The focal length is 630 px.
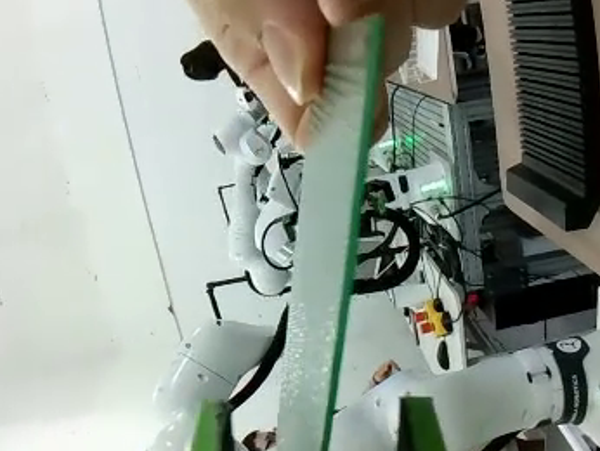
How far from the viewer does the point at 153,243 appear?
5.21 metres

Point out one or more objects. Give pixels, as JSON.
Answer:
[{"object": "PCB", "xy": [326, 333]}]

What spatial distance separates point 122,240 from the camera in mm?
5141

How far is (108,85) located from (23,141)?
2.743 ft

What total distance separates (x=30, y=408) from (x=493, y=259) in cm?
420.0

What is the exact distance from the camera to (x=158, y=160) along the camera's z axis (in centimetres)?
499.1

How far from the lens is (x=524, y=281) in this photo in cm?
200.1

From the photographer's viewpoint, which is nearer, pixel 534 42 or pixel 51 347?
pixel 534 42

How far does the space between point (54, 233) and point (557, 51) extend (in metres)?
4.97

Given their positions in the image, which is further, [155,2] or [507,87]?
[155,2]

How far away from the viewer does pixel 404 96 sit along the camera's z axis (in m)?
2.33

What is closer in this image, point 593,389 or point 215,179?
point 593,389

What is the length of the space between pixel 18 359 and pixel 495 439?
536.5 centimetres

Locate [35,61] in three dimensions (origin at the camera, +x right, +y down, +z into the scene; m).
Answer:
(-2.083, -1.317, 4.517)

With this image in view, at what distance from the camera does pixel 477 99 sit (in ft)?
5.82

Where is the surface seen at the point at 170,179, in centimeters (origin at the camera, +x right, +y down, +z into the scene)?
(-106.7, -38.5, 506.9)

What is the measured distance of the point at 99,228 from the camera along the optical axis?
505.9 centimetres

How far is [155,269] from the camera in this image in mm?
5293
